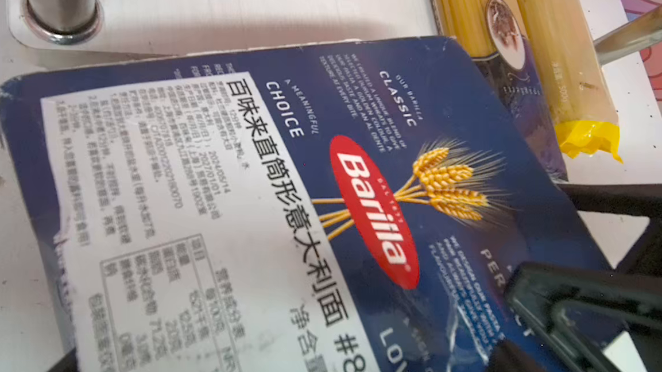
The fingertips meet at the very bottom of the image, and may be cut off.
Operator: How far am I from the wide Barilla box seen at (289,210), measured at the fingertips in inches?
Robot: Distance is 1.6 in.
